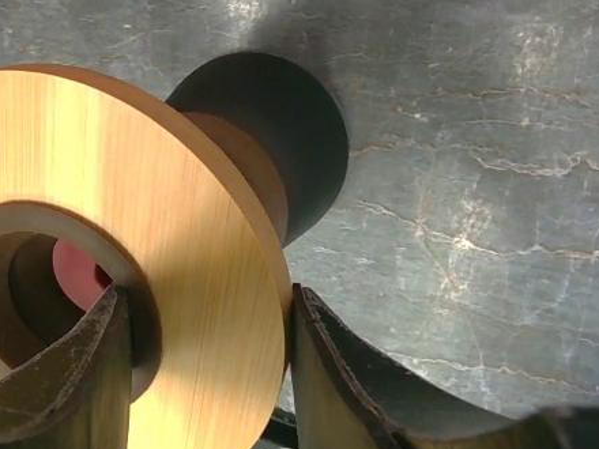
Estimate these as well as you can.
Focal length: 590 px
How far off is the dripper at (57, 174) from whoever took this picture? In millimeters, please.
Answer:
About 123 mm.
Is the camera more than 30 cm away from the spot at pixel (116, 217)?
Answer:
no
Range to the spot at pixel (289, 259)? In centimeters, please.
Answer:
About 30.6 cm from the camera.
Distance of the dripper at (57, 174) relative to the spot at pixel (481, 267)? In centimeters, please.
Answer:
21.2 cm or so.
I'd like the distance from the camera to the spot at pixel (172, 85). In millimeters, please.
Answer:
The depth is 282 mm.
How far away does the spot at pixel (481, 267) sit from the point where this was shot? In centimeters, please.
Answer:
Close to 28.4 cm.
